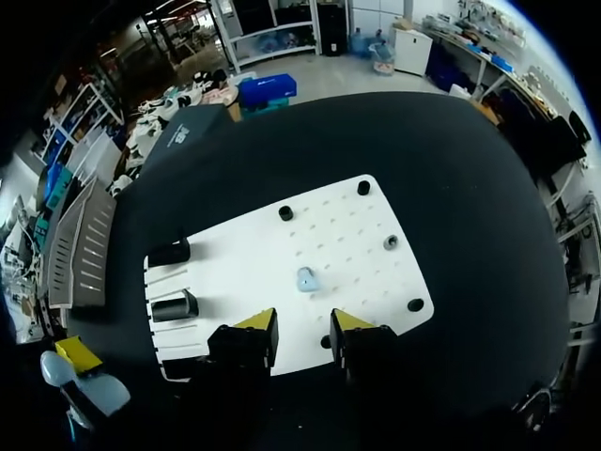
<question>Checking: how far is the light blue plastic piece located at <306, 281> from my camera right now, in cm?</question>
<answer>13.5</answer>
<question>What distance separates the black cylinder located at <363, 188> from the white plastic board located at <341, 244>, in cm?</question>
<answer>6.0</answer>
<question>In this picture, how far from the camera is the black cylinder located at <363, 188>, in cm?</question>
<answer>18.3</answer>
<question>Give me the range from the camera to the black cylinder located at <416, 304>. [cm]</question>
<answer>13.9</answer>
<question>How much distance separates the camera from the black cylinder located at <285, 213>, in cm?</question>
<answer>18.7</answer>
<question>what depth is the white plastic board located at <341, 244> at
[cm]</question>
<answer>17.6</answer>
